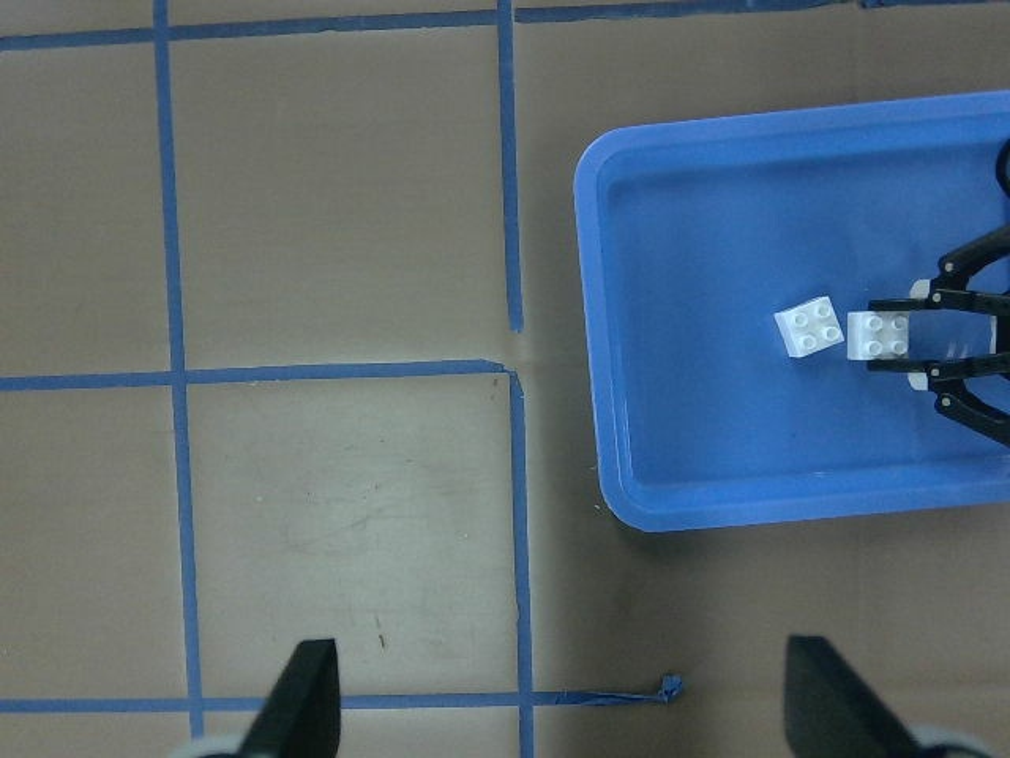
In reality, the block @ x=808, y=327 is 3.6 centimeters wide.
